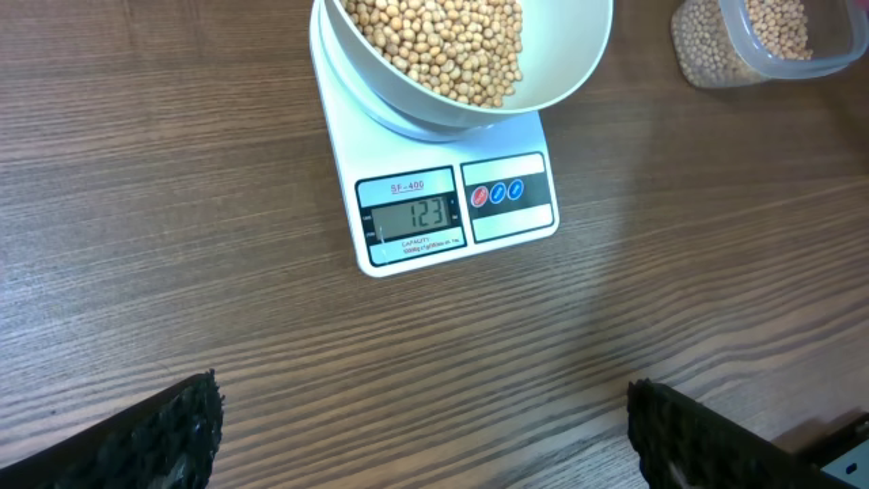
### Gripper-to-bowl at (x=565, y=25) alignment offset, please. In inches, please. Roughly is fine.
Right by 3 inches; up by 3 inches.

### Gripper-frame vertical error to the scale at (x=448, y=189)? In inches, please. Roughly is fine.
Down by 1 inch.

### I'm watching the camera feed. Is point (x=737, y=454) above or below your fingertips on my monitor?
Point (x=737, y=454) appears below the fingertips in the image.

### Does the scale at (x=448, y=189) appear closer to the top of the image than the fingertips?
Yep.

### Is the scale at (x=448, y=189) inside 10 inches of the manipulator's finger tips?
Yep.

